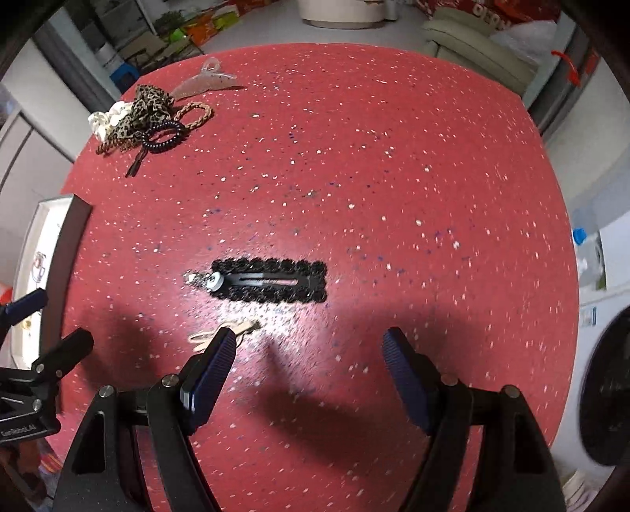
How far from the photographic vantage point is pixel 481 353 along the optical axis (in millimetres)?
134

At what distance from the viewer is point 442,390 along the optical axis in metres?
0.067

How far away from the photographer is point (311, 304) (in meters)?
0.156

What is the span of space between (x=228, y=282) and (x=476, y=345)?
0.593ft

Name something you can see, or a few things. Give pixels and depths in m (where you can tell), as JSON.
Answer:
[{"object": "red table", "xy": [394, 177], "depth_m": 0.176}, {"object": "washing machine", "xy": [606, 374]}, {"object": "black beaded snap clip", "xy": [272, 280], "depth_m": 0.159}]

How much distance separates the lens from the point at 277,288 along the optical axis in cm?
15.7

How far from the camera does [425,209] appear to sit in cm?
16.7

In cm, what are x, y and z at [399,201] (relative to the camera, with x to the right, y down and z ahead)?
(6.9, -5.1, 17.0)

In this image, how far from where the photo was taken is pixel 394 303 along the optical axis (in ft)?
0.496

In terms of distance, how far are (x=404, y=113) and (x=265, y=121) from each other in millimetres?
141

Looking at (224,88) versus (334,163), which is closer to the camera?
(334,163)

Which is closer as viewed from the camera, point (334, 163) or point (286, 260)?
point (286, 260)

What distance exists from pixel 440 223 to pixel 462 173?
0.064m

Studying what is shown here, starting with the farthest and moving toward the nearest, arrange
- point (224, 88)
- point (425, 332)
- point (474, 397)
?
point (224, 88), point (425, 332), point (474, 397)

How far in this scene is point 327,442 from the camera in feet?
0.429

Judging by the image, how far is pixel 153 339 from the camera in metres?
0.159

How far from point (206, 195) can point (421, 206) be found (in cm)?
17.5

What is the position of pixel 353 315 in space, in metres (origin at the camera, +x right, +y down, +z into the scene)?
(0.029, 0.030, 0.152)
